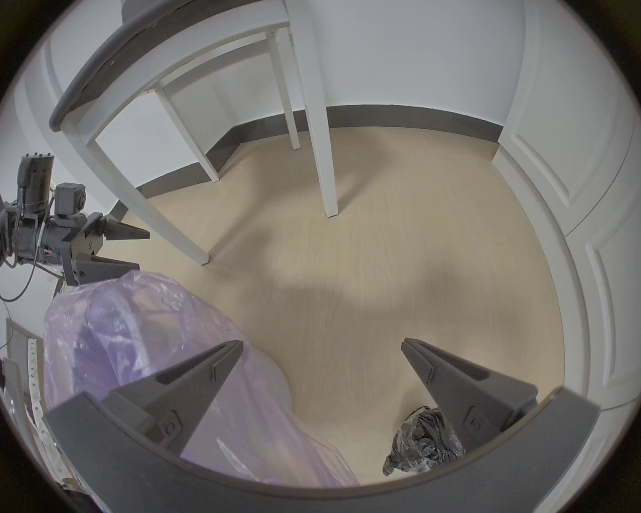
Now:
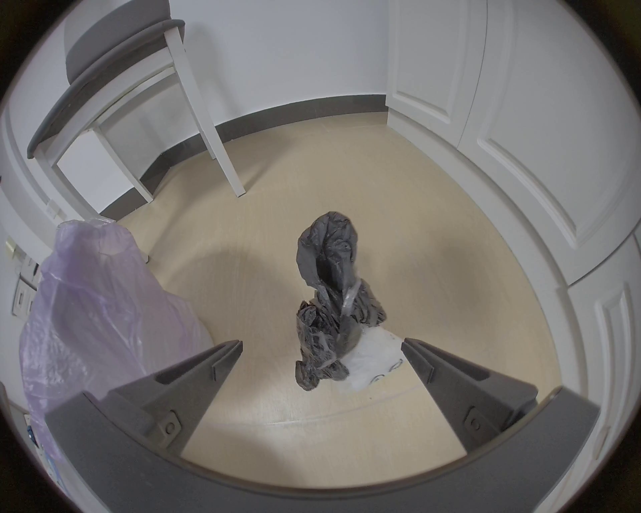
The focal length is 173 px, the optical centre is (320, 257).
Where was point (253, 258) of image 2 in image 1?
[344, 312]
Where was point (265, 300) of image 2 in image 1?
[351, 368]
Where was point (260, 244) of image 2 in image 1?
[354, 298]
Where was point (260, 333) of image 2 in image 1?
[338, 400]
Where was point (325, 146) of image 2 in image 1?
[431, 174]
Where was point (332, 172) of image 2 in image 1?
[440, 219]
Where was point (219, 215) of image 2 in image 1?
[303, 235]
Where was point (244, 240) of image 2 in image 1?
[335, 284]
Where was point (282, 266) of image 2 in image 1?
[376, 335]
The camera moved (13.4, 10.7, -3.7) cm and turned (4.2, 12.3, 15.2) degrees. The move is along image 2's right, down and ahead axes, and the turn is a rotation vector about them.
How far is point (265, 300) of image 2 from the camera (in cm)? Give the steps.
Same point in image 1: (351, 368)
Lens distortion: too large to triangulate
Estimated depth ≈ 27.3 cm
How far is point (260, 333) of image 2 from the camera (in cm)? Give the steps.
Same point in image 1: (338, 400)
Lens distortion: too large to triangulate
Estimated depth ≈ 24.6 cm
